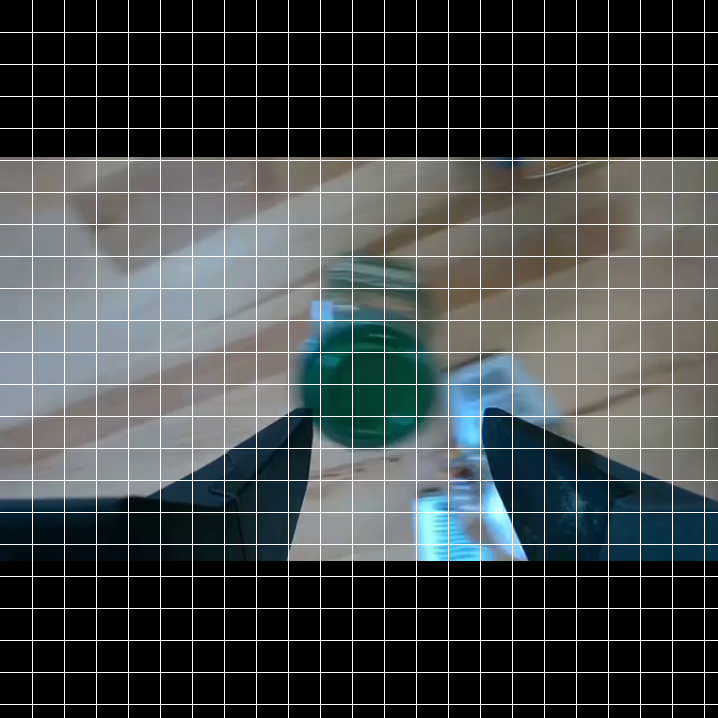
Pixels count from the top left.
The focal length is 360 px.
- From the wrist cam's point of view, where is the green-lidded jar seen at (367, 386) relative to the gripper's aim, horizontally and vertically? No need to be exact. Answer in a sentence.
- Pointing the fingers straight at the green-lidded jar seen at (367, 386) calls for a shift of 1 centimeter left and 1 centimeter up.
